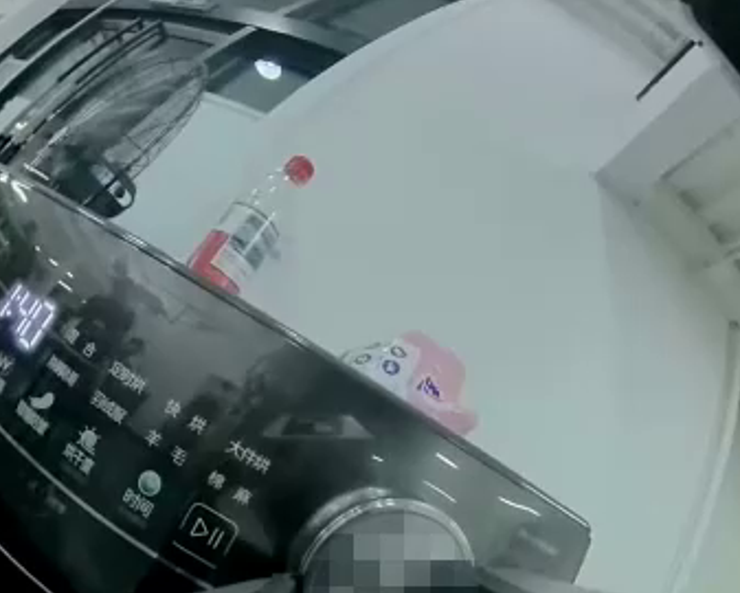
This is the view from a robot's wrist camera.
The surface at [341, 519] appears at a camera distance of 9 cm.
Of the surface at [490, 282] and the surface at [247, 455], the one nearer the lens is the surface at [247, 455].
Looking through the camera, the surface at [183, 508] is about 8 cm away.
Relative to the camera, the surface at [323, 515] sits at a depth of 10 cm.
The surface at [82, 468] has a depth from the camera of 8 cm.
Seen from the camera, the surface at [402, 468] lies at a depth of 11 cm.
The surface at [323, 515] lies at a distance from the surface at [490, 282] of about 104 cm.
